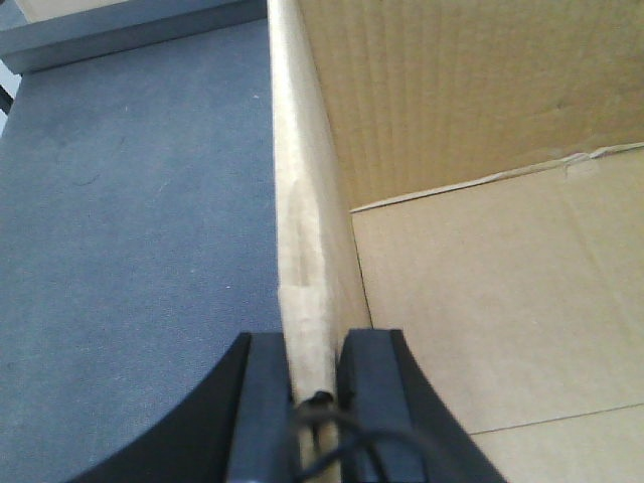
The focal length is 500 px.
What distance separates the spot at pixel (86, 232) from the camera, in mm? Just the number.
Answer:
616
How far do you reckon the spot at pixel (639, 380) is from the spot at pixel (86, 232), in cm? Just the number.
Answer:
57.4
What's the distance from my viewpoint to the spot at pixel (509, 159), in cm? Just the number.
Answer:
32.2
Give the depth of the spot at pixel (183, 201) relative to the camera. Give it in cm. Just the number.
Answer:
62.8
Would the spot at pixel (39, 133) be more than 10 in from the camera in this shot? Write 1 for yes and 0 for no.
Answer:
1
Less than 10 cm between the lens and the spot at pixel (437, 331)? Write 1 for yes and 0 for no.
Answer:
0
